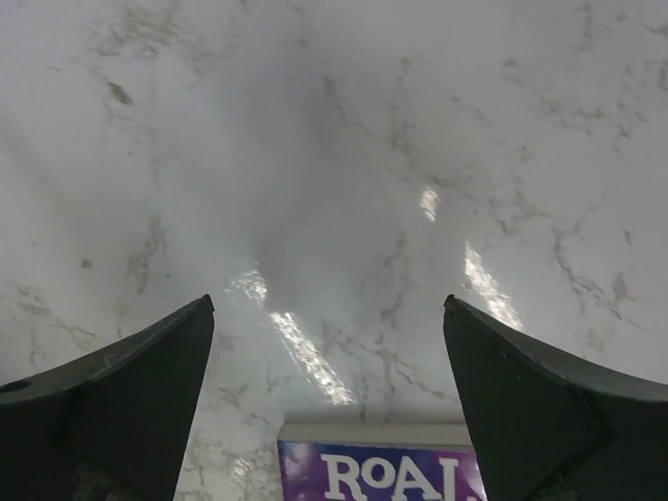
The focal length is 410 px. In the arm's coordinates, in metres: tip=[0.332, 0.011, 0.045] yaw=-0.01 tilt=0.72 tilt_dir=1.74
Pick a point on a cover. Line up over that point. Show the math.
Cover: at (318, 472)
Spot straight below the gripper: (338, 286)
Offset right in the picture ≈ -0.008 m
Offset up in the picture ≈ -0.084 m
Picture right, in the arm's axes = (cos(yaw), sin(yaw)) = (cos(-0.01), sin(-0.01)) = (1.000, -0.010)
Picture up, in the arm's axes = (-sin(yaw), cos(yaw)) = (0.010, 1.000)
Move = offset right × picture right + offset up × picture up = -0.008 × (1.000, -0.010) + (-0.084) × (0.010, 1.000) = (-0.009, -0.084) m
Target = tip + move = (0.332, 0.011) + (-0.009, -0.084) = (0.323, -0.073) m
Length of the move = √((-0.009)² + (-0.084)²) = 0.084 m
Lined up before the move (within 0.02 m)? 0.084 ≥ 0.02, so no
